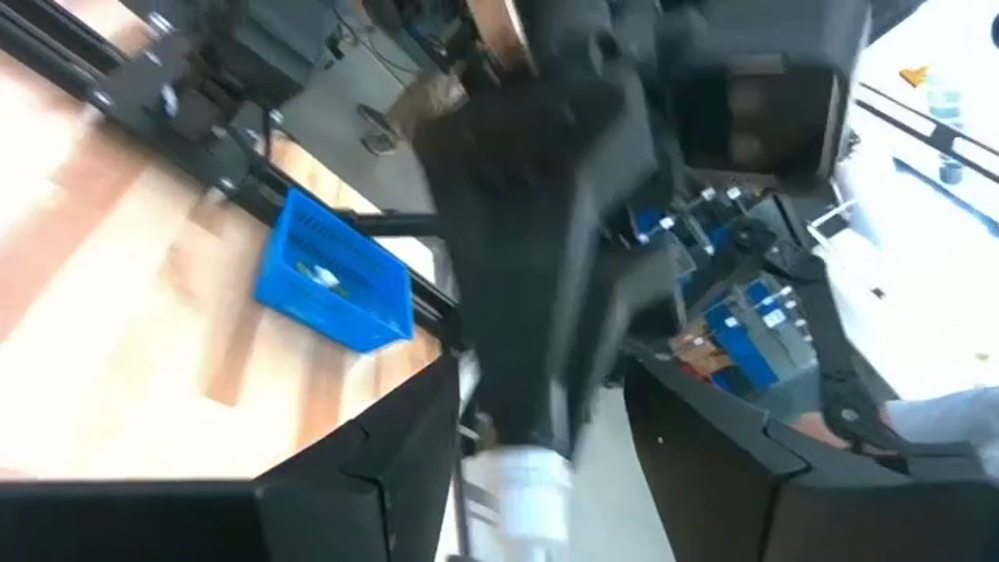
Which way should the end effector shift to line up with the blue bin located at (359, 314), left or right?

Left.

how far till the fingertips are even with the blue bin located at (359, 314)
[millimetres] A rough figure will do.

330 mm.

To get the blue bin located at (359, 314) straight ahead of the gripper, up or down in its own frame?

Down.

